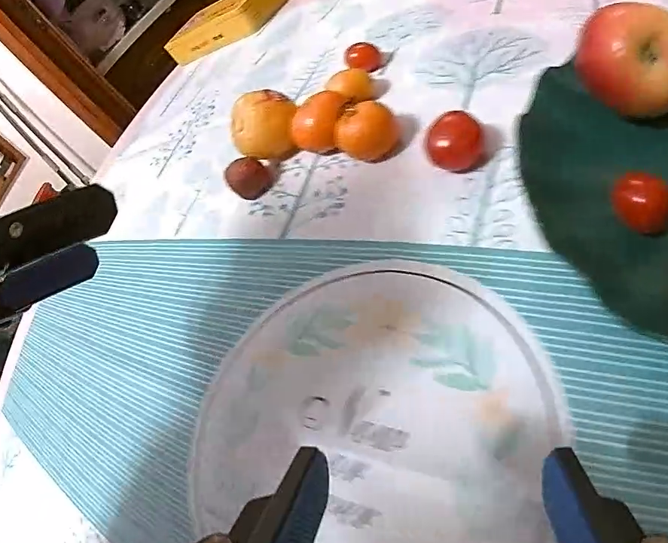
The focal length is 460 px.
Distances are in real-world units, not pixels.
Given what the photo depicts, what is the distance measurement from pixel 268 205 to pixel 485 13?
0.802ft

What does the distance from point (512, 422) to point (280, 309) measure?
147 millimetres

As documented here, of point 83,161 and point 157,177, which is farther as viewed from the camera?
point 83,161

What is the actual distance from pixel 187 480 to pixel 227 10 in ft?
1.941

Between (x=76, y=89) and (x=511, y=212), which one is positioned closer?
(x=511, y=212)

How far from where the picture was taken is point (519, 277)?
199 millimetres

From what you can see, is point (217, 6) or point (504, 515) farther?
point (217, 6)

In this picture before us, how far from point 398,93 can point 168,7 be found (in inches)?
58.63

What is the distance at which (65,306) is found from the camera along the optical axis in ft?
1.471

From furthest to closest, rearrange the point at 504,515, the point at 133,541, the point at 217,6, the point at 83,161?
the point at 83,161 → the point at 217,6 → the point at 133,541 → the point at 504,515

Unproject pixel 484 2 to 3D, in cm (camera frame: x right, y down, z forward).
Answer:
(12.0, -25.0, 35.2)

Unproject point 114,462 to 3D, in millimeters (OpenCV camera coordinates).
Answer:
(-165, 126, 284)

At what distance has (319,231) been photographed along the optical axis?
0.928ft

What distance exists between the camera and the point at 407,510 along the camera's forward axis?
6.71 inches

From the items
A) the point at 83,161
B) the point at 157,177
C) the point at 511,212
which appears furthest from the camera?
the point at 83,161

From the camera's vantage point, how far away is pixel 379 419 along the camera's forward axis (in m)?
0.199

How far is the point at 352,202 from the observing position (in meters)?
0.282

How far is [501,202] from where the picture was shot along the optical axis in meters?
0.226

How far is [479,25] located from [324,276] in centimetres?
25.1

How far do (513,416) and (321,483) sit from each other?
0.331 feet

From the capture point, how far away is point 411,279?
22.9cm

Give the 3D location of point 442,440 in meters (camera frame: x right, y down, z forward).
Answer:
(0.044, 0.071, 0.179)

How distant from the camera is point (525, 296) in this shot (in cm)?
19.3
